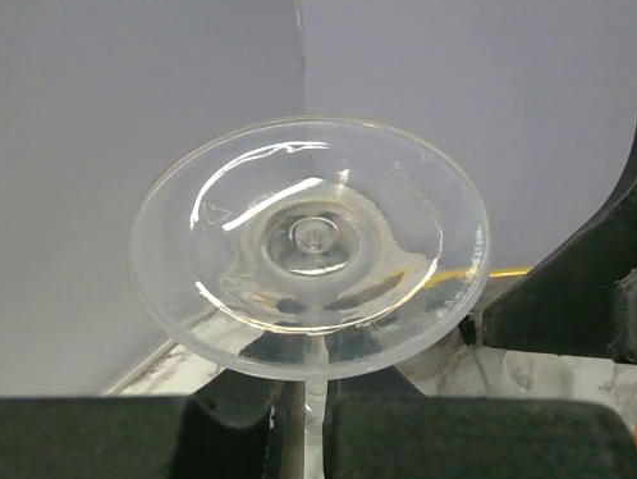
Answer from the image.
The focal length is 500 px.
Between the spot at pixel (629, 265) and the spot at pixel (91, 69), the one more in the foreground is the spot at pixel (629, 265).
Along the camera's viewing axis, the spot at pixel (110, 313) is 0.632 m out.
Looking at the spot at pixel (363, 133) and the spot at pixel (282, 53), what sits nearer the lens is the spot at pixel (363, 133).
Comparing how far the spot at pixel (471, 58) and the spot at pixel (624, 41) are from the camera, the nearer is the spot at pixel (624, 41).
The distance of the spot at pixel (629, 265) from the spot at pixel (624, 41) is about 0.462 m.
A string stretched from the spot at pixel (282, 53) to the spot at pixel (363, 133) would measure 0.671 m.
